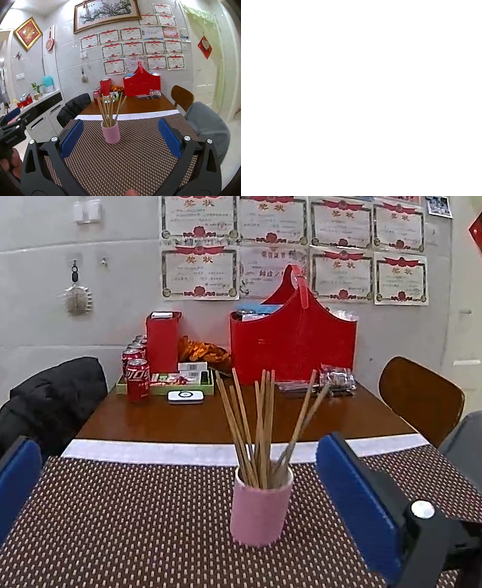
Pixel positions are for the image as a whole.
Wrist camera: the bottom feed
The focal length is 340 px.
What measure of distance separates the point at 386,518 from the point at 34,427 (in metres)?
0.788

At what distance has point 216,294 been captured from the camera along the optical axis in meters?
1.158

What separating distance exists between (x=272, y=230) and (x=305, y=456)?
807 mm

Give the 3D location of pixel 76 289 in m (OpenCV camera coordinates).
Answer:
(-0.600, -0.370, 1.082)

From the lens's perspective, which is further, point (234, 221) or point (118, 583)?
point (234, 221)

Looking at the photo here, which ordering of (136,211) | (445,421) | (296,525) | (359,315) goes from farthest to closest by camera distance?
(359,315) > (136,211) > (445,421) > (296,525)

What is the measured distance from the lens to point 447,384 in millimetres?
902

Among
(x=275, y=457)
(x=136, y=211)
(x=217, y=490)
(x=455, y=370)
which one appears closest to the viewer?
(x=217, y=490)

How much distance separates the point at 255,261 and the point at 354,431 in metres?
0.683

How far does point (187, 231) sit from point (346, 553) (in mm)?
1065

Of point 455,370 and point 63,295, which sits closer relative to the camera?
point 63,295

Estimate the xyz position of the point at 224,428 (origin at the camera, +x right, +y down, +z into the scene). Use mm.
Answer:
(-37, 88, 807)

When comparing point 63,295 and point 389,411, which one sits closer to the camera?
point 389,411

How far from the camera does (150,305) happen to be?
1.144 meters

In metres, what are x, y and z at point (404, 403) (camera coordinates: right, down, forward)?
(0.572, 0.059, 1.074)

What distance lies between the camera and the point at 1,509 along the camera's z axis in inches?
3.03

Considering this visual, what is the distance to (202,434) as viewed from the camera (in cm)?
77.4

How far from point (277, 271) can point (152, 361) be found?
1.792 feet

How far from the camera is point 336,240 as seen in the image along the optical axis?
1134 millimetres

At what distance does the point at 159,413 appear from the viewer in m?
0.863

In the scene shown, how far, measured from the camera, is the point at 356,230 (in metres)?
1.127

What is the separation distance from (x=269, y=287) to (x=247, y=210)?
0.286 meters

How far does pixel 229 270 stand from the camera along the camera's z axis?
1.132 m
